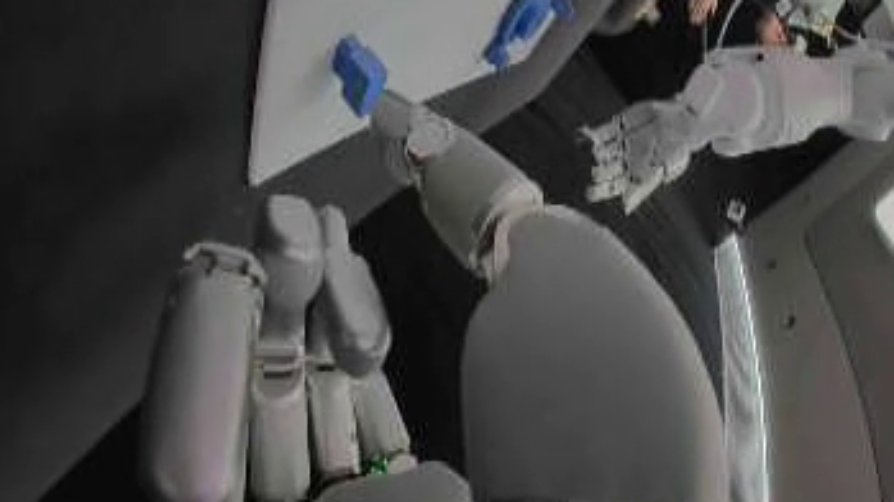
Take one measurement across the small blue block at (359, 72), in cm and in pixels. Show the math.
Physical size ≈ 1.8 cm
Edge pixels: (342, 90), (374, 58)
Size in the image = √((374 − 342)² + (90 − 58)²) = 45 px
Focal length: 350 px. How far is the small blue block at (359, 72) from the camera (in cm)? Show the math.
Distance = focal length × physical size ÷ size in the image = 350 × 1.8 ÷ 45 = 14.0 cm
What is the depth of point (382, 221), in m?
0.823
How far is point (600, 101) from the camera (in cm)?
190.2
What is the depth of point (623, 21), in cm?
117.9
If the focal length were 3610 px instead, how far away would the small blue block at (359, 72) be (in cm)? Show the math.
Distance = focal length × physical size ÷ size in the image = 3610 × 1.8 ÷ 45 = 144.4 cm
